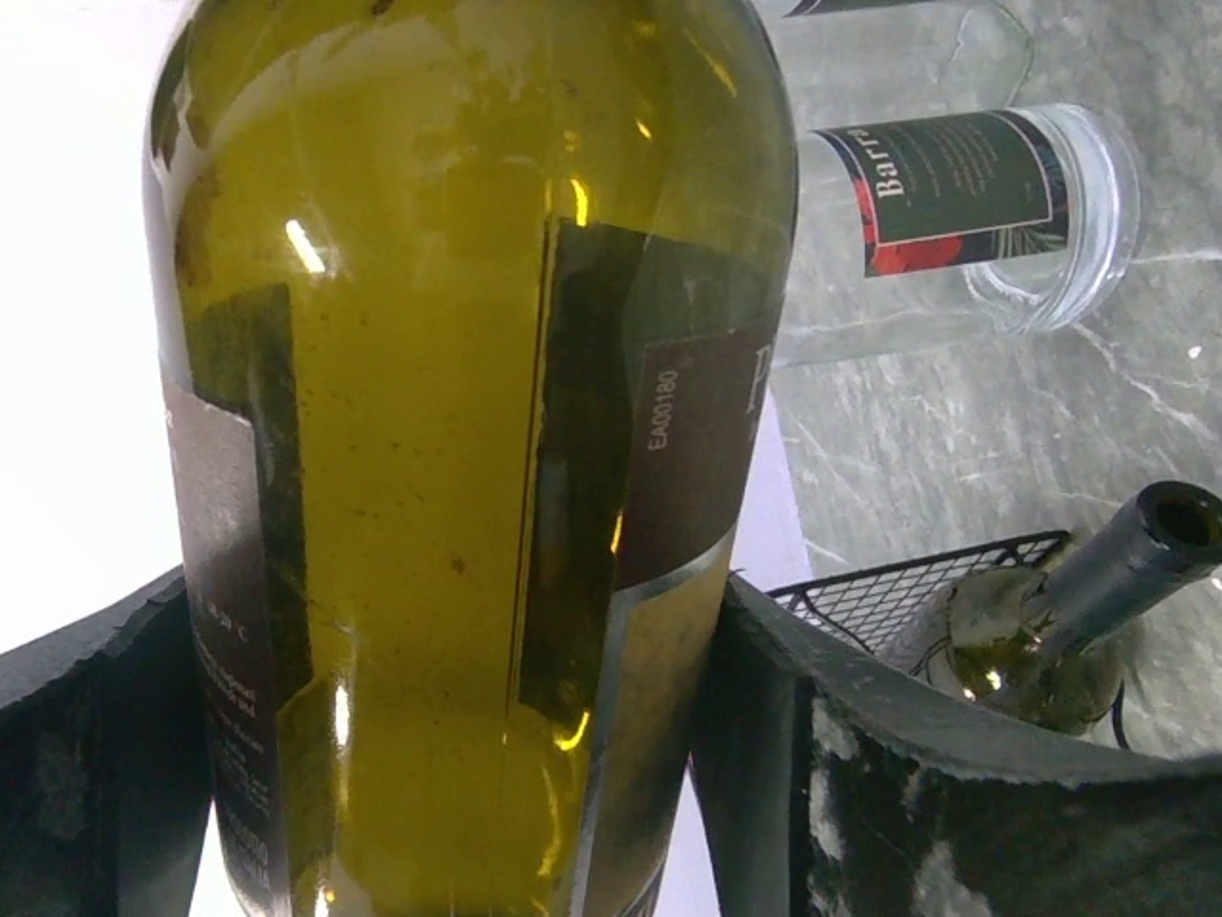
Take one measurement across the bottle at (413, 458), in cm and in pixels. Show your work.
True size ≈ 6.2 cm
Edge pixels: (172, 458), (749, 458)
Size in pixels = 749 - 172 = 577 px
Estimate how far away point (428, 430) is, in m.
0.074
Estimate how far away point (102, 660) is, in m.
0.089
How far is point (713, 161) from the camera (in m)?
0.074
